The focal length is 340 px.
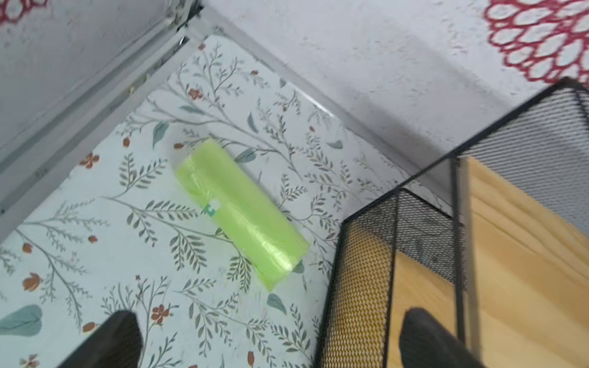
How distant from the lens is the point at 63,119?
0.320 m

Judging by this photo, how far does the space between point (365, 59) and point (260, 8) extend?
0.157 metres

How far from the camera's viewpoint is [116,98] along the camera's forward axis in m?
0.345

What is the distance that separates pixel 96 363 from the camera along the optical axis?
0.257 feet

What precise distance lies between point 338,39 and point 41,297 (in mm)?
394

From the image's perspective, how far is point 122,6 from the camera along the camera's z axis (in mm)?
345

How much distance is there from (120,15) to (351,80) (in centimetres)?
30.0

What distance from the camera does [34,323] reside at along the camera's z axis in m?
0.243

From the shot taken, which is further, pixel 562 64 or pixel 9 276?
pixel 562 64

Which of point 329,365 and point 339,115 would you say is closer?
point 329,365

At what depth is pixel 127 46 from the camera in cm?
38.9

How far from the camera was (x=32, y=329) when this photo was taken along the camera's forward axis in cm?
24.2

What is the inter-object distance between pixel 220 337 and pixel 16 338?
14.3 centimetres

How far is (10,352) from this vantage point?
233mm

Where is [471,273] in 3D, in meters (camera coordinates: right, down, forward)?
(0.106, 0.049, 0.217)

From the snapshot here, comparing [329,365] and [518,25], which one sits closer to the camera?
[329,365]

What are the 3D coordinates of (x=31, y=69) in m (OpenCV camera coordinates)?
(-0.244, -0.099, 0.291)

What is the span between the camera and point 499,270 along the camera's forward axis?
0.730ft

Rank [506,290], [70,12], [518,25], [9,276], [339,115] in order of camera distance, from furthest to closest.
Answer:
[339,115] → [518,25] → [70,12] → [9,276] → [506,290]

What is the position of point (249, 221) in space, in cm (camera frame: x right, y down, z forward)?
(-4.3, 3.0, 31.3)

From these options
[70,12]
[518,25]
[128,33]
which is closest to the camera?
[70,12]

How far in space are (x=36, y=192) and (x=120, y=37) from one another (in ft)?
0.646

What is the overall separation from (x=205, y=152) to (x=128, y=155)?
75mm
